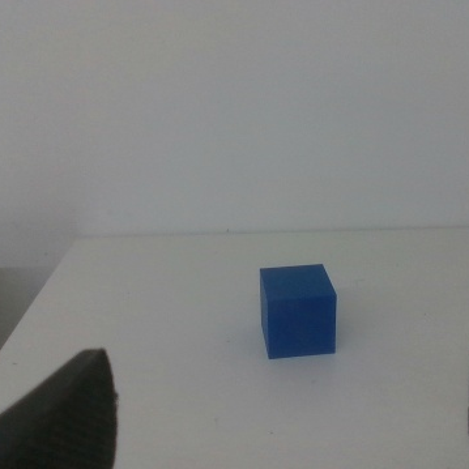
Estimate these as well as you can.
Q1. On which side, left or right, of the fingers is the blue cube?
A1. Right

Q2. How much further along its pointing direction must the tool tip go to reach the level of the blue cube?
A2. 29.1cm

